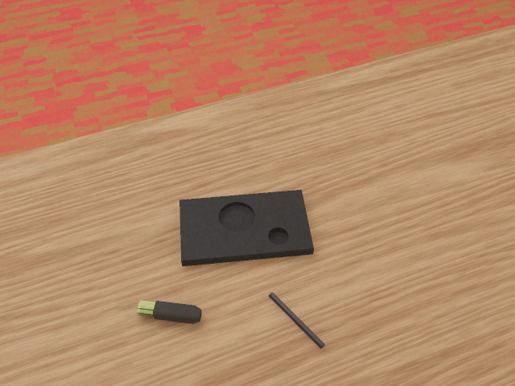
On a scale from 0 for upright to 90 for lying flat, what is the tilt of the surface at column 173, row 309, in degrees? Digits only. 89
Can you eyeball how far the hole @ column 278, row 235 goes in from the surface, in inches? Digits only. 0.3
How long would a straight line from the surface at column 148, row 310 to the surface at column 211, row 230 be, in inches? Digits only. 3.9
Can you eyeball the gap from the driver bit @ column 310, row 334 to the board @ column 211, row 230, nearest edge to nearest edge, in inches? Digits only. 1.5
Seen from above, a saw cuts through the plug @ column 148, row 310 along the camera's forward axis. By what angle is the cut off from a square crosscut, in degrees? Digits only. 7
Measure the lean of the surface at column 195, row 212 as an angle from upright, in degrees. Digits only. 90
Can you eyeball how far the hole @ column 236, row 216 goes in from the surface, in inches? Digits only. 0.2
